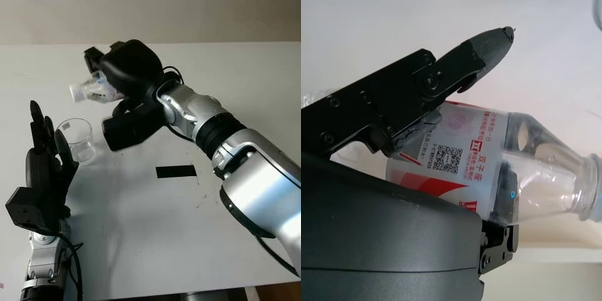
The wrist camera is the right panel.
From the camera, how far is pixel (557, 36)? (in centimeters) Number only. 25.2
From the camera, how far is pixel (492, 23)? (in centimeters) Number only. 24.0
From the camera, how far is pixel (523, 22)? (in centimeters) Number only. 24.0
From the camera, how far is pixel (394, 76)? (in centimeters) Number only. 8.2
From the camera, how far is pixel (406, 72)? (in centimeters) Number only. 8.4
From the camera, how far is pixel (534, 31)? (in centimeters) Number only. 24.8
